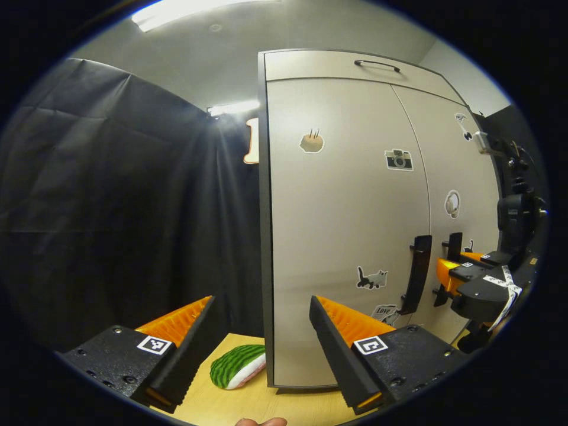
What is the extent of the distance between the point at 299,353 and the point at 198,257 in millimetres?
640

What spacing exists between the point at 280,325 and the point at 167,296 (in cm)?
55.4

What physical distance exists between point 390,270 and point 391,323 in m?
0.127

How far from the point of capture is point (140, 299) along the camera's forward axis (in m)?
0.447

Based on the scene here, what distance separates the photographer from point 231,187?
0.886 metres

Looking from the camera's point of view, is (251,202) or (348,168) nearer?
(348,168)

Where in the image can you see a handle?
[376, 64]

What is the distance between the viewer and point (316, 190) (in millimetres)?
267

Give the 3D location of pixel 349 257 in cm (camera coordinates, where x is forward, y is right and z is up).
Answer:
(25.8, 9.7, -7.3)

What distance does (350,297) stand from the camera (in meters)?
0.257

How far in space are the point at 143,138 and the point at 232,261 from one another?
2.423 ft

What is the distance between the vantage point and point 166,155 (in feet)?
2.025

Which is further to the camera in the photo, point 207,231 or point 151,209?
point 207,231

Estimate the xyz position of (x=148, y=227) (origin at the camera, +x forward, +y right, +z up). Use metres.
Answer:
(0.537, -0.469, -0.057)

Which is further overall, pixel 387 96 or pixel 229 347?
pixel 229 347

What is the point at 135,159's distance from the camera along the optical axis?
48.1 centimetres

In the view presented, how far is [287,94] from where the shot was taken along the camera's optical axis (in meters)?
0.274

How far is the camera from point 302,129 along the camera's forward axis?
0.270 meters
